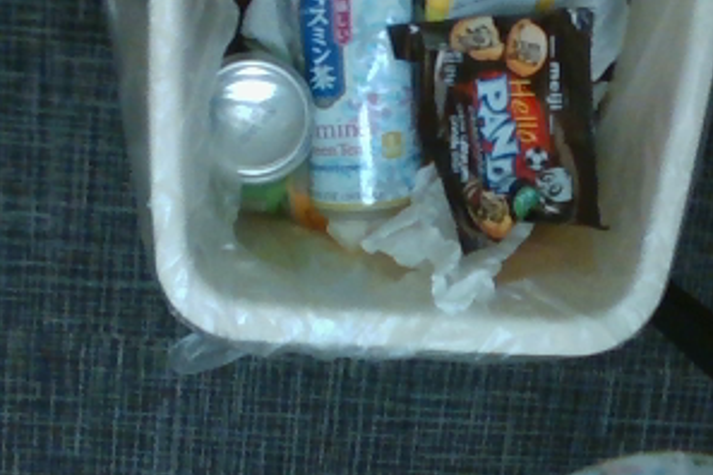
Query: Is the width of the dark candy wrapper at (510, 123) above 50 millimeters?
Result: Yes.
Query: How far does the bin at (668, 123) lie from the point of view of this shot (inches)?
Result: 23.3 inches, roughly.
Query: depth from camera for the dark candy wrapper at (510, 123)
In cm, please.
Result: Somewhere near 62.9 centimeters.
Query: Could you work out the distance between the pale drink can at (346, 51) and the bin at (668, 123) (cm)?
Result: I'd say 13.8 centimeters.
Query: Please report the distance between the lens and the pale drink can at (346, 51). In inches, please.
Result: About 24.3 inches.
